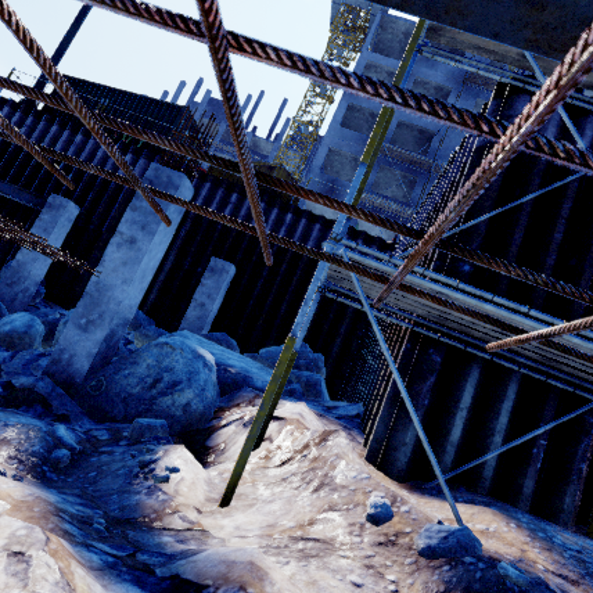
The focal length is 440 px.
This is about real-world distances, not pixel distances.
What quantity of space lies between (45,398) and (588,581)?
6195mm

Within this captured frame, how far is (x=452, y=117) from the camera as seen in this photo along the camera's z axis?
0.67 m

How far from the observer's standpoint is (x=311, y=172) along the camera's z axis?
3237 cm

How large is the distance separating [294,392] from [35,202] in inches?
380

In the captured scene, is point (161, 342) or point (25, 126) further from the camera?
point (25, 126)

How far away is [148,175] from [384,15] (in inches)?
1429

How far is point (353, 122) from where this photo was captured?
36520mm

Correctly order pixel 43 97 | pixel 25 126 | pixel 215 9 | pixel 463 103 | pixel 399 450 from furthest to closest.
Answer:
pixel 463 103 > pixel 25 126 > pixel 399 450 > pixel 43 97 > pixel 215 9

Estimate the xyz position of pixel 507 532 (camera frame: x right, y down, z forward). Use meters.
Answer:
(1.87, 2.09, 3.97)

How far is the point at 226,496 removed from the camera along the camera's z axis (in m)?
3.93

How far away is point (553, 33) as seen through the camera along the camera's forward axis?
204 centimetres

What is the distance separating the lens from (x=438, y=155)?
32.5 meters

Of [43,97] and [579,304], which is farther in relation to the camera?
[579,304]

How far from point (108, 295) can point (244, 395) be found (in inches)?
105

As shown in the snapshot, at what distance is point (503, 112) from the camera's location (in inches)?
264

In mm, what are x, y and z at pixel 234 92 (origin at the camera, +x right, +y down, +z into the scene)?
(-108, -356, 768)

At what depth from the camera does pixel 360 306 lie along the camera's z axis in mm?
5826

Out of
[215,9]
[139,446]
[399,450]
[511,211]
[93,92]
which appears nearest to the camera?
[215,9]

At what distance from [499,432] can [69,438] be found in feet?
16.6

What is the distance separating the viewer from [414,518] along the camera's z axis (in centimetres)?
366

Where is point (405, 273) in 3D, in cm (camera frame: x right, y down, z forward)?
(31, -7, 126)

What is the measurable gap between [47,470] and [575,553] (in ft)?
16.0

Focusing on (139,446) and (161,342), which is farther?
(161,342)
